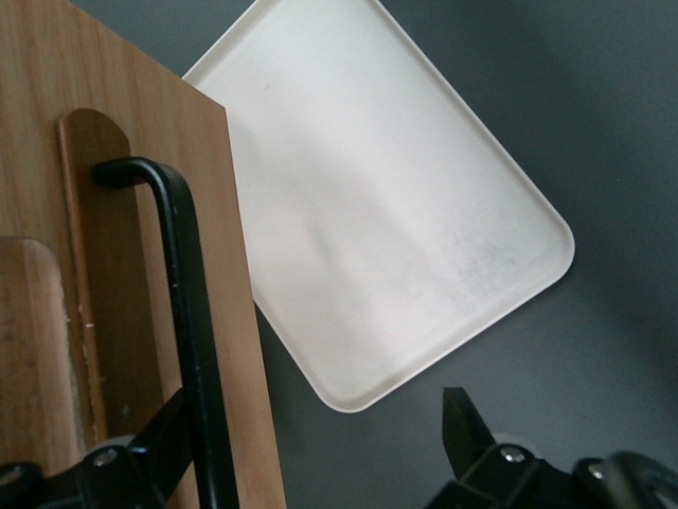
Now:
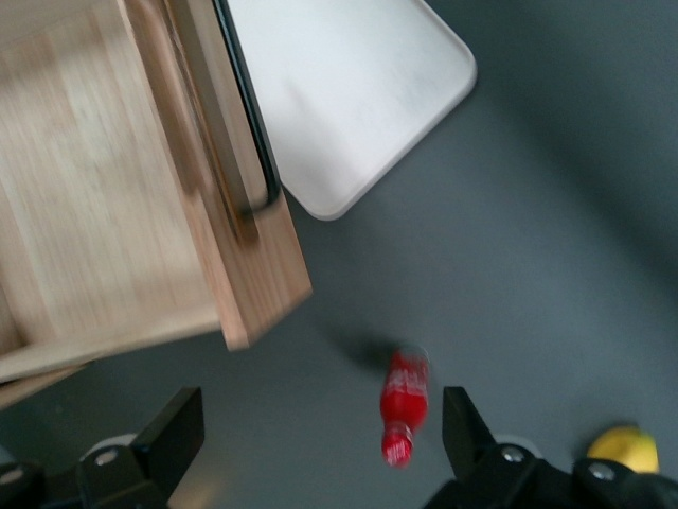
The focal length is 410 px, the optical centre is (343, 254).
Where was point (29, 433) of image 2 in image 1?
out of view
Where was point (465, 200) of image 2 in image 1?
[543, 426]
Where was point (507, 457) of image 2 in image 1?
on the gripper
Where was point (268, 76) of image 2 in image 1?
[289, 216]
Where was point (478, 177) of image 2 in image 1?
[564, 397]
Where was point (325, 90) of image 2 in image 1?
[361, 245]
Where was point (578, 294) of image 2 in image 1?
out of view
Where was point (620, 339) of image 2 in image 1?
out of view
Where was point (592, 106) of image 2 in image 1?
out of view
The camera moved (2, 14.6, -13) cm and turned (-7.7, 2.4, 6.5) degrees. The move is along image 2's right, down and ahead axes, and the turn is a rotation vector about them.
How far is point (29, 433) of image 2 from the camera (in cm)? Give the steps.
Same point in image 1: out of view, so can't triangulate
Depth ≈ 73.7 cm
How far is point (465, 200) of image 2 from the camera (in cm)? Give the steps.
Same point in image 1: (543, 426)
Lens distortion: small
With the camera's turn undone = (543, 426) rotated by (7.7, -2.4, -6.5) degrees = (528, 341)
Shift in y = 341 - 200 = 141 px
Pixels from centre = 341 - 254 = 87 px
Depth = (focal length * move down - pixels from centre * move ahead) / shift = (410 * 14.6 - 87 * (-13)) / 141 = (5986 - (-1131)) / 141 = 7117 / 141 = 50.5 cm
